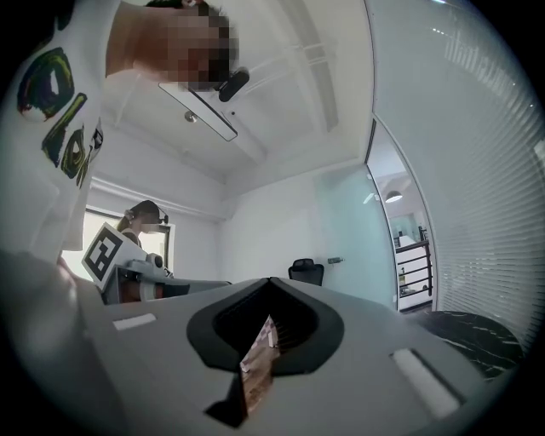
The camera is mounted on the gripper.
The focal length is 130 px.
depth at point (209, 225) - 2.72 metres
point (238, 153) distance to camera - 2.57 metres
distance camera to point (215, 149) - 2.36 metres
